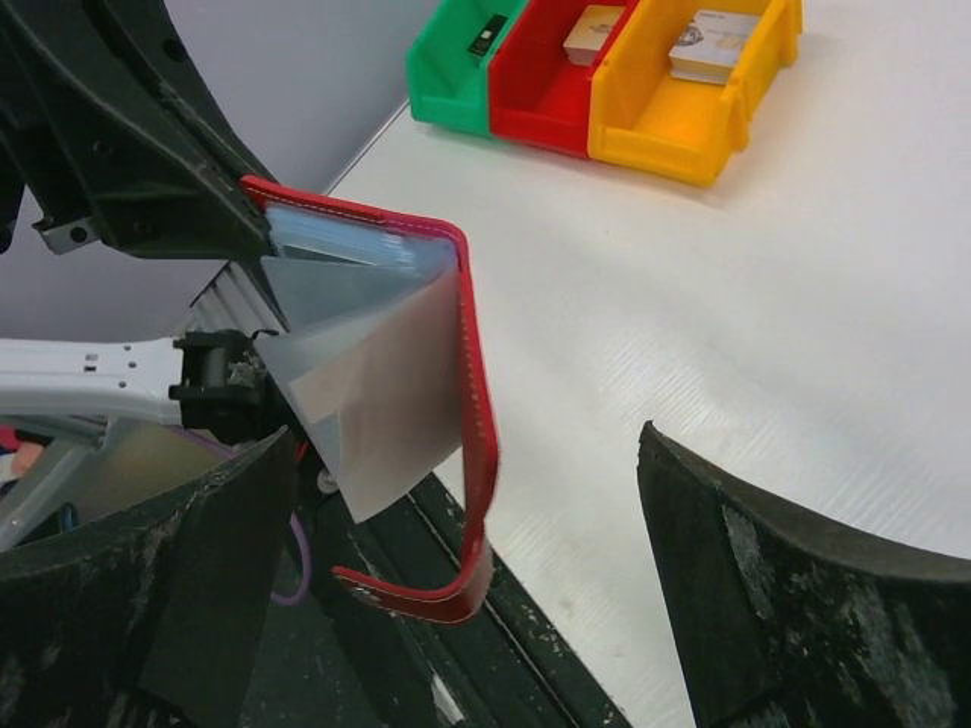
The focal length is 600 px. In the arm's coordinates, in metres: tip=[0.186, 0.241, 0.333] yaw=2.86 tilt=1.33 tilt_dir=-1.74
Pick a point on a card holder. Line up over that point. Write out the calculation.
Card holder: pixel (416, 266)
Going straight down, the gripper lands at: (473, 450)
Offset right in the picture ≈ -0.014 m
Offset up in the picture ≈ 0.055 m
Picture right, in the arm's axes = (cos(yaw), sin(yaw)) = (cos(2.86), sin(2.86)) = (-0.961, 0.278)
Picture up, in the arm's axes = (-sin(yaw), cos(yaw)) = (-0.278, -0.961)
Move = offset right × picture right + offset up × picture up = -0.014 × (-0.961, 0.278) + 0.055 × (-0.278, -0.961) = (-0.002, -0.057) m
Target = tip + move = (0.186, 0.241) + (-0.002, -0.057) = (0.184, 0.184) m
Distance to move = √((-0.002)² + (-0.057)²) = 0.057 m
Lined up before moving (within 0.02 m)? 0.057 ≥ 0.02, so no
